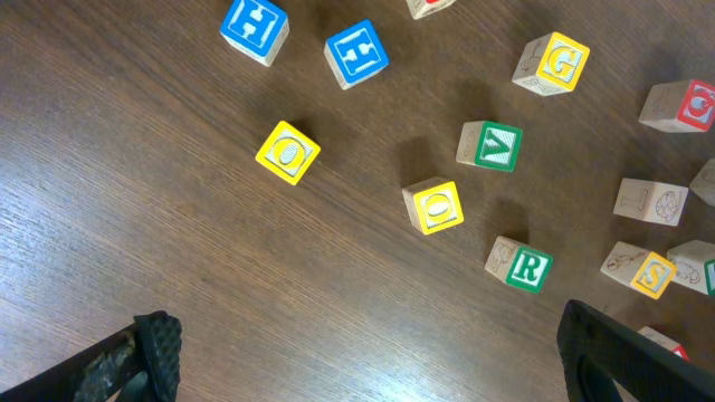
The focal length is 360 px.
you need to point at the wooden letter block seen at (678, 112) - up or down in your camera picture?

up

Please state the horizontal and vertical adjustment that aligns the gripper's axis with the yellow block seen at (288, 151). (Unit: inches) Just the number. Count right and up as positive.

[-1.7, +0.0]

lateral delta fingertips to the wooden letter block seen at (678, 112)
(Unit: inches) Just the number. Positive means right.

+9.2

How far in front of the tool tip does the wooden letter block seen at (678, 112) sit along the gripper's axis, ignoring sideways offset? (Unit: inches) Just the number.

7.6

After going 10in forward, am I still short of the yellow block seen at (288, 151)? Return a boolean.

false

